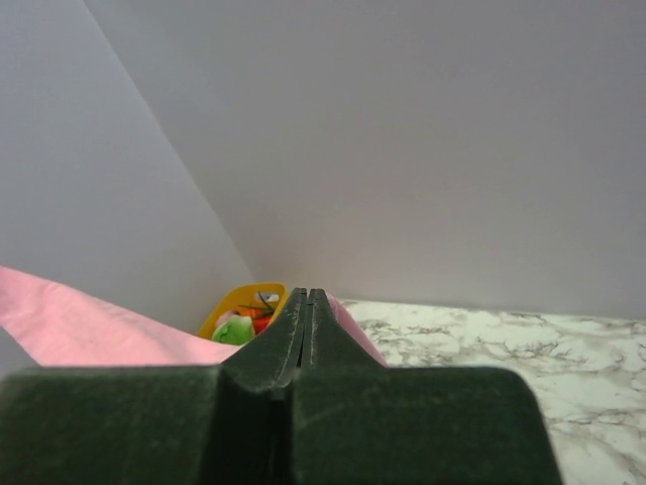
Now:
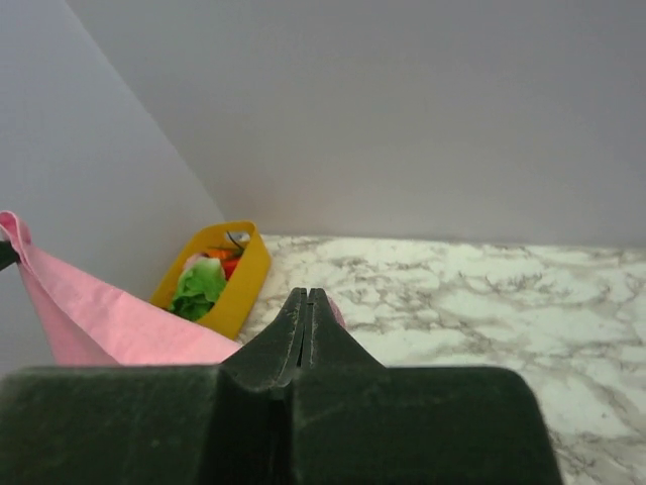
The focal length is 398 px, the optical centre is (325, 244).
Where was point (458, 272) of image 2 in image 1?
[477, 337]
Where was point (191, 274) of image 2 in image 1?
[226, 330]
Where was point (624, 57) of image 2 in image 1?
[615, 154]
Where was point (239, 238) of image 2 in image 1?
[268, 298]
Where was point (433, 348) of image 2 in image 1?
hidden
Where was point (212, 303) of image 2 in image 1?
hidden
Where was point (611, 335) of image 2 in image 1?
[627, 404]
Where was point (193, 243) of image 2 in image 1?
[225, 301]
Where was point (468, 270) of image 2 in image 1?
[487, 336]
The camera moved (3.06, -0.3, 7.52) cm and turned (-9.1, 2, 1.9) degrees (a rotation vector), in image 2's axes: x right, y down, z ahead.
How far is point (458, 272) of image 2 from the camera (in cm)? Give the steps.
Match in image 1: (477, 337)
Lens distortion: small
With the camera's turn undone = (477, 337) rotated by (9.1, -2, -1.9) degrees = (460, 267)
Disparity in y = 267 − 272 = -5 px, too small to triangulate
Depth ≈ 79.2 cm
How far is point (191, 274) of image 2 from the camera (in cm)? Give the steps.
Match in image 1: (226, 330)
Lens distortion: small
With the camera's turn undone = (226, 330) rotated by (9.1, -2, -1.9) degrees = (215, 269)
Disparity in x = 215 − 191 = 24 px
Pixels from centre = 215 − 325 = -110 px
Depth = (focal length × move right − pixels from centre × move ahead) ÷ disparity = (398 × 3.06 − (-110) × 7.52) ÷ 24 = (1217.88 − (-827.2)) ÷ 24 = 2045.08 ÷ 24 = 85.2 cm
